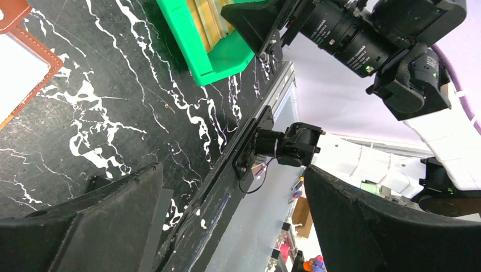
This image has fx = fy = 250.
Is the fingertip distance to the card holder seen at column 30, row 63 shorter than 14 centimetres? True or false? Answer: False.
